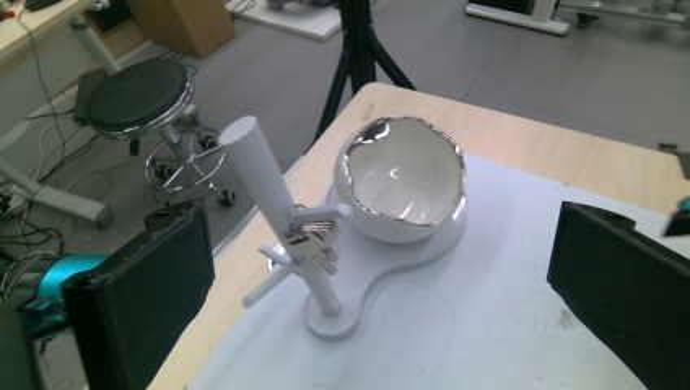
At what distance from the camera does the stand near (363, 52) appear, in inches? Approx. 49.8 in.
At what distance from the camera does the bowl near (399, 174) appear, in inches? Approx. 15.5 in.
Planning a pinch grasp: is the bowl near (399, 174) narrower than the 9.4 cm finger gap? Nope.
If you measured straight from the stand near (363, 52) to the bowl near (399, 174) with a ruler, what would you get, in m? Approx. 0.999 m.
